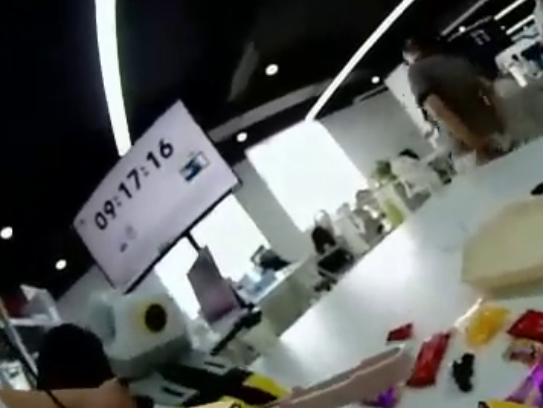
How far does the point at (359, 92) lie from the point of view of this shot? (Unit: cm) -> That's 606.6 centimeters.
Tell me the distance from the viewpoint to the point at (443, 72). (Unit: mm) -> The depth is 1468 millimeters.
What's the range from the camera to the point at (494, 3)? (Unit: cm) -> It's 427.7 centimeters away.
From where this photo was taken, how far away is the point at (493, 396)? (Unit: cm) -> Approximately 17.9 centimeters.
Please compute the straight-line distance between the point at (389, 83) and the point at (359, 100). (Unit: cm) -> That's roughly 73.9 centimeters.
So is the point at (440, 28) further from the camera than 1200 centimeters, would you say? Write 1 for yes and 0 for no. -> 0
